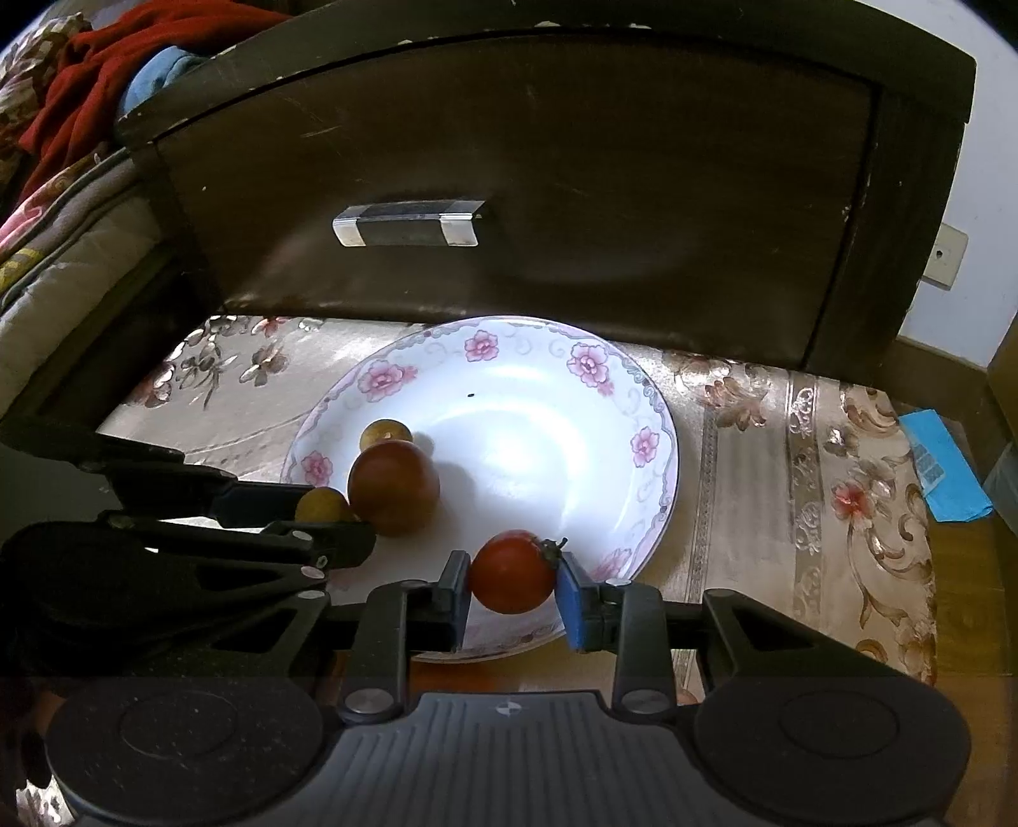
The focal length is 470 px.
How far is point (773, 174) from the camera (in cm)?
15.7
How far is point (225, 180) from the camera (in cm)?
24.6
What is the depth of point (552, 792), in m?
0.041
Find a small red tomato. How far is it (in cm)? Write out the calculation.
Location: (512, 572)
Edge pixels: (491, 539), (528, 611)
Size in pixels = √((528 - 491)² + (611 - 539)²) = 81 px
Actual size ≈ 2.4 cm
Distance from the camera = focal length × actual size / size in pixels = 470 × 2.4 / 81 = 13.9 cm
